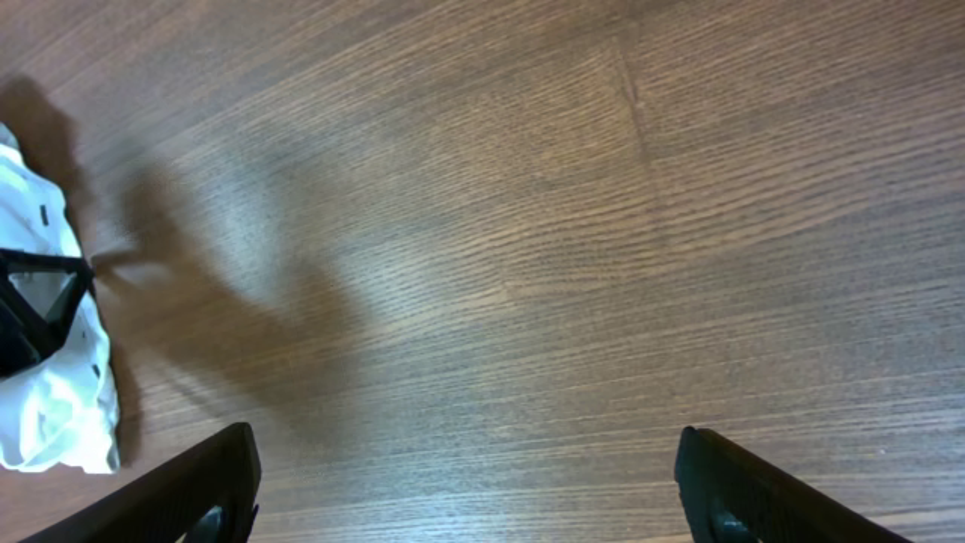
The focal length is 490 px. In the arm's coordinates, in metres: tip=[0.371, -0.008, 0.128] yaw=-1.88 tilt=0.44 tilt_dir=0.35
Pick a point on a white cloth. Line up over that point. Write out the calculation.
White cloth: pixel (58, 397)
Going straight down, the gripper lands at: (563, 321)
Error right in the image ≈ -0.301 m
Error up in the image ≈ -0.059 m
Image right, in the arm's axes = (cos(yaw), sin(yaw)) = (cos(-1.88), sin(-1.88)) = (-0.304, -0.953)
Image up, in the arm's axes = (-sin(yaw), cos(yaw)) = (0.953, -0.304)
Move = error right * image right + error up * image up = -0.301 * (-0.304, -0.953) + (-0.059) * (0.953, -0.304) = (0.035, 0.305) m
Target = tip + move = (0.371, -0.008) + (0.035, 0.305) = (0.406, 0.297) m
Length of the move = sqrt(0.035^2 + 0.305^2) = 0.307 m
Lined up already (within 0.02 m)? 0.307 >= 0.02, so no
